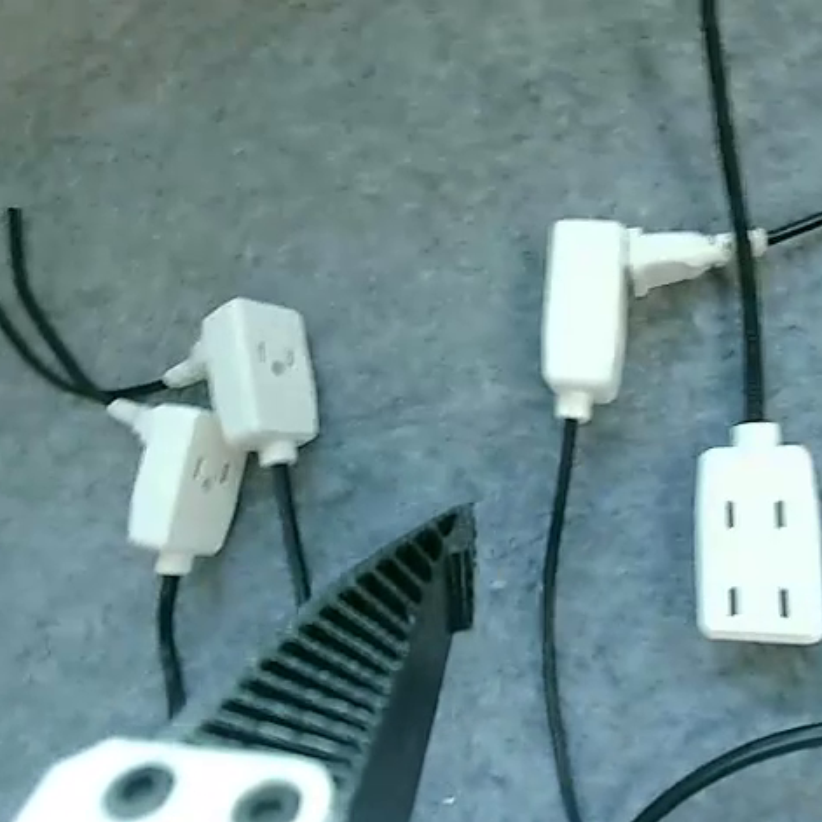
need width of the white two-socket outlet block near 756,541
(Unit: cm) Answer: 3.2 cm.
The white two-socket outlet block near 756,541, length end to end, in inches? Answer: 2.4 in.
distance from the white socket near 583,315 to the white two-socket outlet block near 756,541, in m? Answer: 0.084 m.
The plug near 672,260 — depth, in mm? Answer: 254 mm.
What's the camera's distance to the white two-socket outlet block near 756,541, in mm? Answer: 213 mm.
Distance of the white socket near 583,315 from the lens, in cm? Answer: 24.4 cm.
